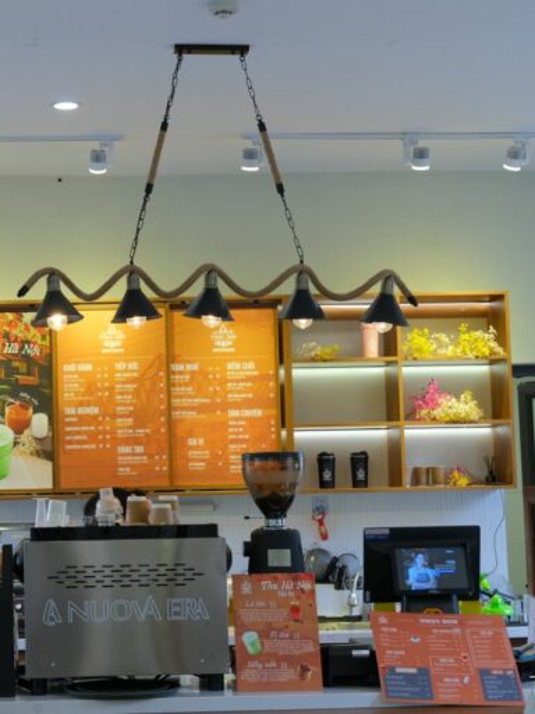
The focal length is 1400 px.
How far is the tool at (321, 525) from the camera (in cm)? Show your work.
Edges: (319, 504), (321, 541)
True span parallel to the image plane ≈ 18.0 cm
Span in pixels = √((321 − 319)² + (541 − 504)²) = 37 px
Depth = focal length × true span ÷ span in pixels = 1400 × 18.0 ÷ 37 = 681.1 cm
